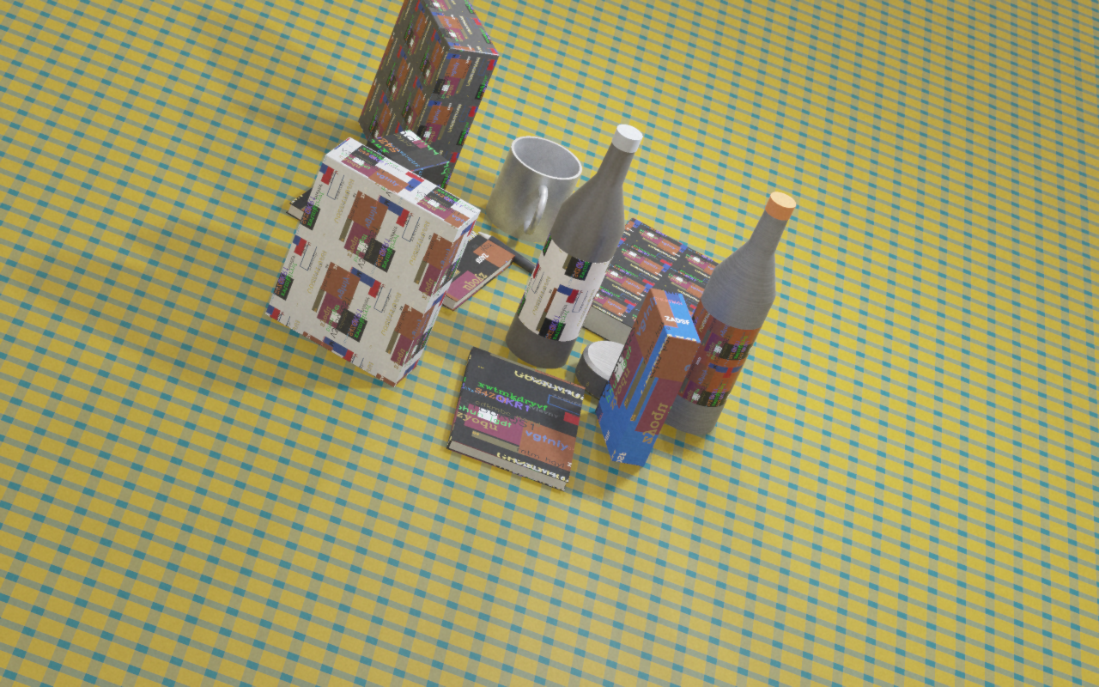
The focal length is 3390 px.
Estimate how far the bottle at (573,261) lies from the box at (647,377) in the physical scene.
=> The distance is about 0.17 m.
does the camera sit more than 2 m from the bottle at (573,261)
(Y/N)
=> Y
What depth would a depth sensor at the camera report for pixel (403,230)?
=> Looks like 3.63 m.
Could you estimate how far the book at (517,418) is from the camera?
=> 3.72 m.
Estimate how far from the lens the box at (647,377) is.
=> 3.69 m from the camera.
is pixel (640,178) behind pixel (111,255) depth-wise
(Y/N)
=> Y
